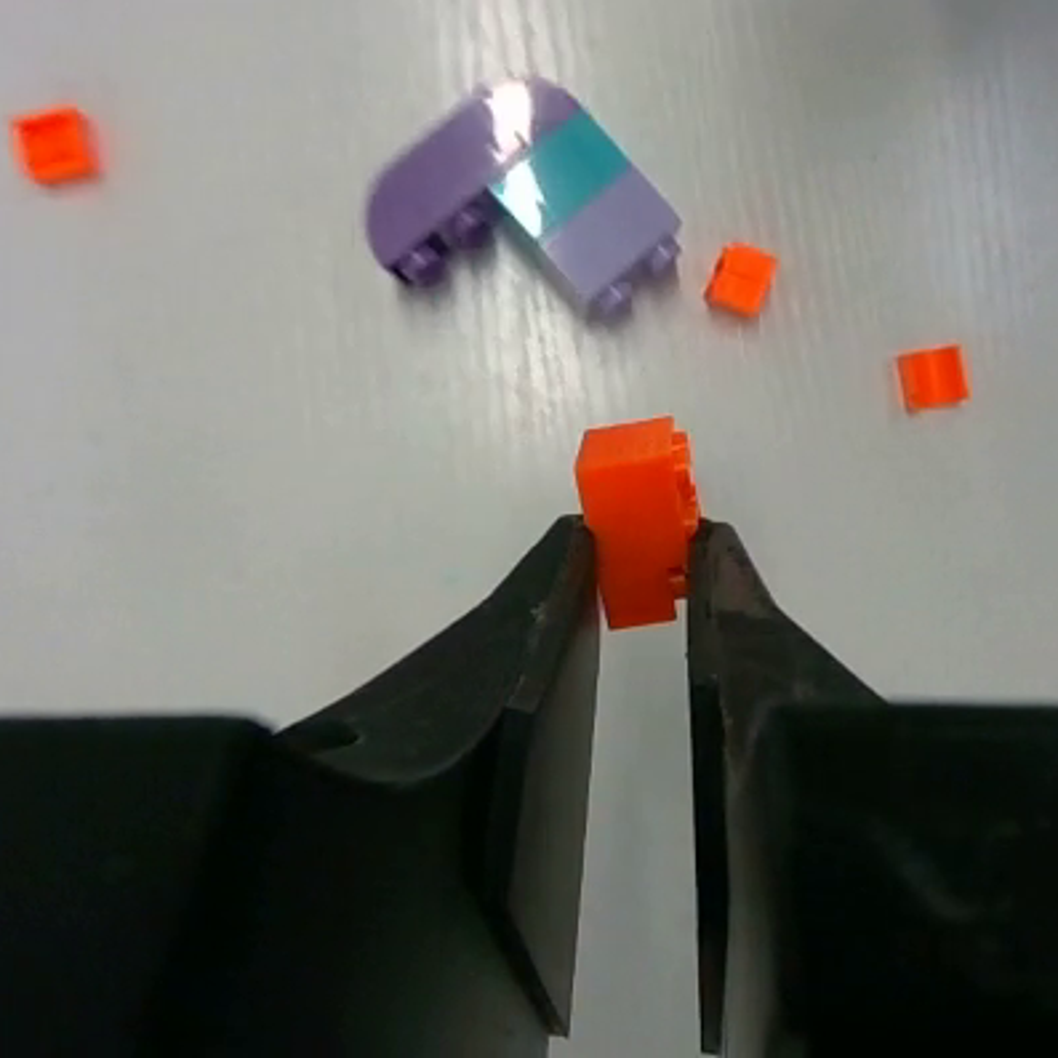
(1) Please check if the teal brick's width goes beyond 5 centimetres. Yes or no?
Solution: No
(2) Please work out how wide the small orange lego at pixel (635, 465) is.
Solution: 1.4 centimetres
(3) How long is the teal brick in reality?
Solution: 3.0 centimetres
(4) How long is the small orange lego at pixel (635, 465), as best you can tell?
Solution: 2.7 centimetres
